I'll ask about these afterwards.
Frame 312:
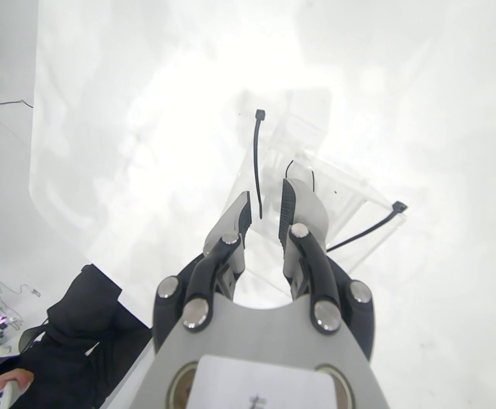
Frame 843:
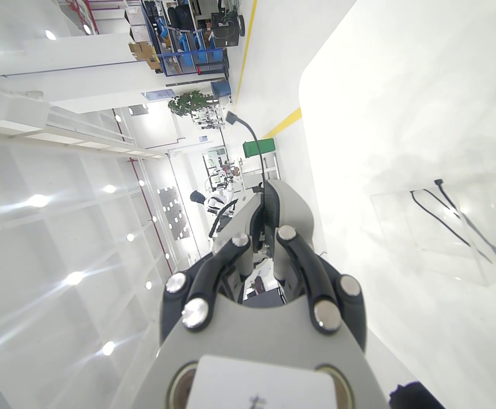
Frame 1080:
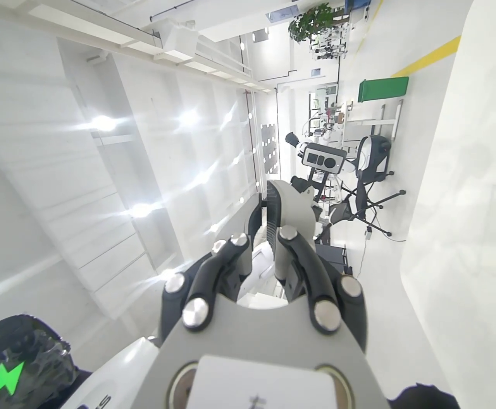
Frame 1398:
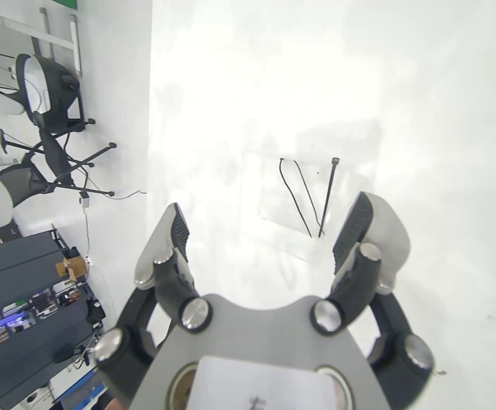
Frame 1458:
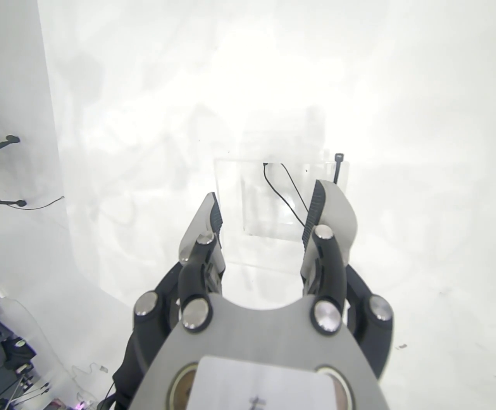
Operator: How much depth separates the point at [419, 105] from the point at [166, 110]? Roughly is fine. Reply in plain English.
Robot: Just about 51 mm.
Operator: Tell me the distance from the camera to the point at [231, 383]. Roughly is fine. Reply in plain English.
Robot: I'd say 47 mm.
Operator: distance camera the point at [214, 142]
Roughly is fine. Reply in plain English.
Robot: Around 168 mm.
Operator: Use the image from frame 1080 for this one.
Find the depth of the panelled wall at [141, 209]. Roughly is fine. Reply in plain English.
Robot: Roughly 3756 mm from the viewpoint.
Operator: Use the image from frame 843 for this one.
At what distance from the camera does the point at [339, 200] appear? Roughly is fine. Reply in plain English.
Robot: The camera is 371 mm from the point at [339, 200].
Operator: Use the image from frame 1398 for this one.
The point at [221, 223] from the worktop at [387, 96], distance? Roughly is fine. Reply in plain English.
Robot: Roughly 240 mm in a straight line.
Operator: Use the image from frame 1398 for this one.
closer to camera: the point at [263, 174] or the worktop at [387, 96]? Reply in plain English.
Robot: The worktop at [387, 96].
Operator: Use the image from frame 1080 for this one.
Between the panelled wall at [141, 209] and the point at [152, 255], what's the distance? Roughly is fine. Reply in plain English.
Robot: I get 1179 mm.
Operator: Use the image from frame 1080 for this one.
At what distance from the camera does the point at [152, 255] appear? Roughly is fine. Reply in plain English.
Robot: The camera is 4106 mm from the point at [152, 255].
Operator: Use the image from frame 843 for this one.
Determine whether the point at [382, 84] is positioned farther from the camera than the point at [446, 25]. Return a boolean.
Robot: true
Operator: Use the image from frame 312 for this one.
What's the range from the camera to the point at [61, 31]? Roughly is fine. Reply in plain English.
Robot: It's roughly 151 mm from the lens.
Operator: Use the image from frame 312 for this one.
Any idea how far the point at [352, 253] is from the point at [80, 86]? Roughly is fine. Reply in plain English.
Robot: 296 mm or so.
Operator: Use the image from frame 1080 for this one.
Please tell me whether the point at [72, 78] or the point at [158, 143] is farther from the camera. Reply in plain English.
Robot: the point at [158, 143]
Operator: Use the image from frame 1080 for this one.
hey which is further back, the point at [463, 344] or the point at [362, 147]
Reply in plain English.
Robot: My answer is the point at [362, 147].
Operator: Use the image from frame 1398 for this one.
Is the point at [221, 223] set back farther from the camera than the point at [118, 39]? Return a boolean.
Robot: false
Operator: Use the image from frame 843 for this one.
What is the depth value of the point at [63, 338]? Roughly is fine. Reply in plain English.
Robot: Maybe 3093 mm.
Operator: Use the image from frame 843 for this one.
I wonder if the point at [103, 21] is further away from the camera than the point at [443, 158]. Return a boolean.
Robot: true
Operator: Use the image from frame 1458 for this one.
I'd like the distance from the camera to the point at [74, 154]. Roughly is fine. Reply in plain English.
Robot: Looks like 221 mm.
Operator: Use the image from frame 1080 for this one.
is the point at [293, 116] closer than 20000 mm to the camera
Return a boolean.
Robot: true
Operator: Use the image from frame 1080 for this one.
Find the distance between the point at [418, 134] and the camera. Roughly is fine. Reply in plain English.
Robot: It's about 1690 mm away.
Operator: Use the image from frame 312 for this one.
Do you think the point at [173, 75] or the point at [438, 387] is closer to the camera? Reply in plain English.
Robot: The point at [173, 75], it seems.
